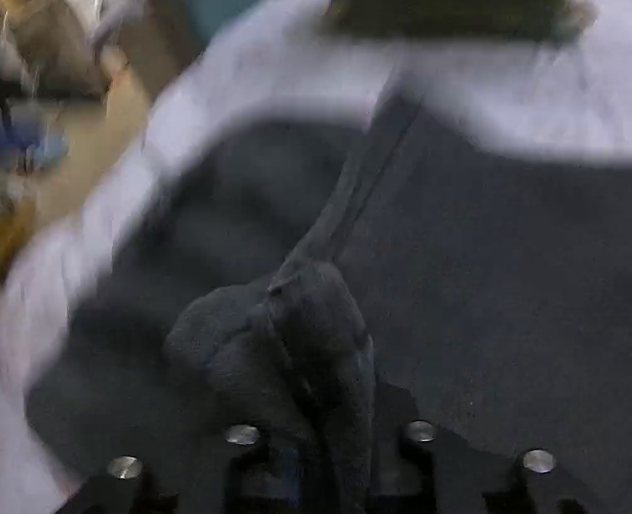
Query: Distance of the spot at pixel (293, 330) from the lens?
[A] 5.1cm [B] 2.7cm [C] 9.7cm
Result: C
Query: Which is nearer in depth, the spot at pixel (175, 464) or the spot at pixel (503, 117)?
[A] the spot at pixel (175, 464) [B] the spot at pixel (503, 117)
Result: A
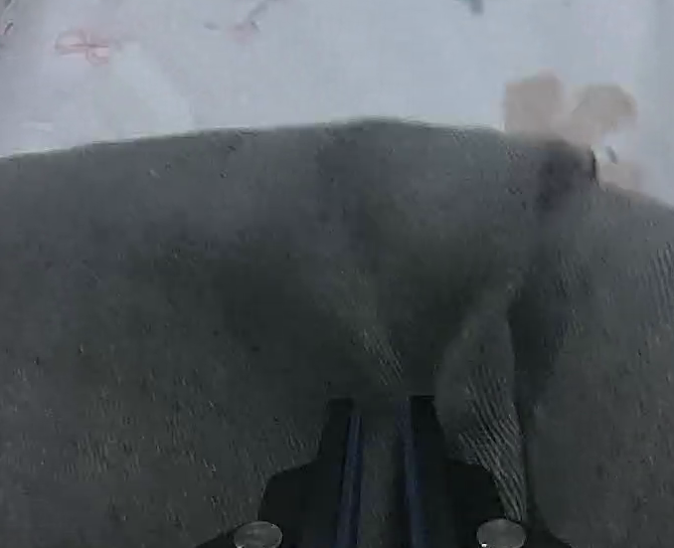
Query: Distance of the spot at pixel (303, 235) from the lens?
[A] 24.9cm [B] 13.4cm
Result: B
Query: Which is nearer in depth, the spot at pixel (547, 119) or the spot at pixel (352, 114)?
[A] the spot at pixel (547, 119) [B] the spot at pixel (352, 114)
Result: A
